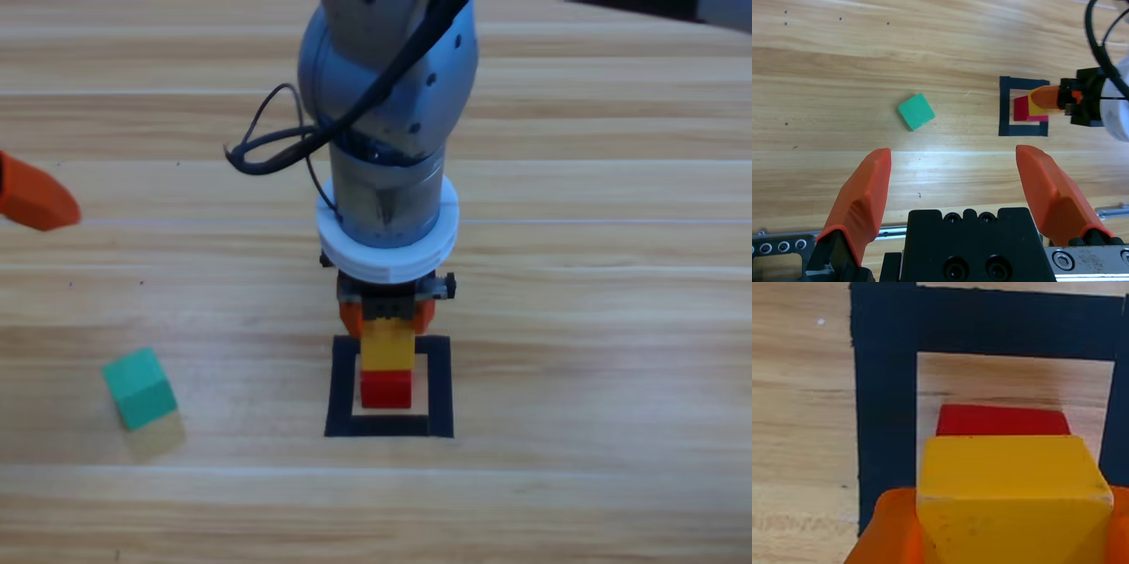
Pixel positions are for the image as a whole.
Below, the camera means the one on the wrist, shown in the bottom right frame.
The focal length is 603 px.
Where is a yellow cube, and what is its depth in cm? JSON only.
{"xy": [1013, 509], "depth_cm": 12.5}
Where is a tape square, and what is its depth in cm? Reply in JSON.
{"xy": [884, 402], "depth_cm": 19.5}
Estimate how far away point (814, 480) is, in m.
0.207
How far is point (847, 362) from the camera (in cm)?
19.0
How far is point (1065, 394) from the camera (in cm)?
19.4
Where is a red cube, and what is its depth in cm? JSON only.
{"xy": [1002, 420], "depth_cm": 19.2}
